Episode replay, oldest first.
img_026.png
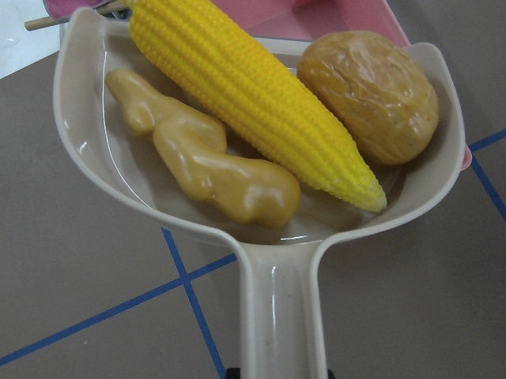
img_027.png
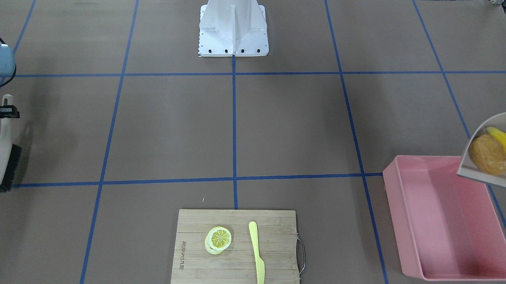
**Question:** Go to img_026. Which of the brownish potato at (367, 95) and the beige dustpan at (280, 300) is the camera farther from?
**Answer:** The brownish potato sits farther back.

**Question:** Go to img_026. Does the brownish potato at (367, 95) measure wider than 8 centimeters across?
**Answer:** nope

